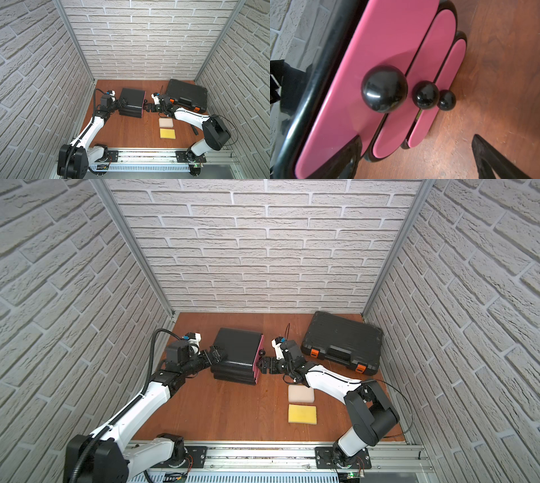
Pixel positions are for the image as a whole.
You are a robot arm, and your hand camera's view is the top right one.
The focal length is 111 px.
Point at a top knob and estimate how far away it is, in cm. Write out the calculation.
Position in the image: (384, 89)
Opposite edges: (368, 72), (400, 105)
Size in the image = sqrt((400 - 368)^2 + (105 - 72)^2) = 46 px
Physical size ≈ 2.9 cm
Distance = focal length * physical size / size in the image = 111 * 2.9 / 46 = 7.0 cm
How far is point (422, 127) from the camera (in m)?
0.17
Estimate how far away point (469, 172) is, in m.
0.16
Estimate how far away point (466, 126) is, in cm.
17.3
